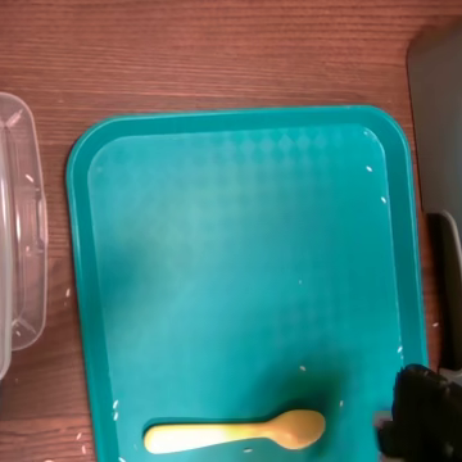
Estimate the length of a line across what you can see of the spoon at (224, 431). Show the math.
True size: about 15.9 cm
Edges: (145, 434), (323, 429)
Apparent size = sqrt((323 - 145)^2 + (434 - 429)^2) = 178 px
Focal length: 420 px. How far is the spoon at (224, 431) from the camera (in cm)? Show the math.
Distance = focal length * true size / apparent size = 420 * 15.9 / 178 = 37.5 cm
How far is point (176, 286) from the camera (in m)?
0.343
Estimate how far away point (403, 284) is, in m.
0.391
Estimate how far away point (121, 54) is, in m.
0.333
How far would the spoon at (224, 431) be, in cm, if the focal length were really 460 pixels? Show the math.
Distance = focal length * true size / apparent size = 460 * 15.9 / 178 = 41.1 cm
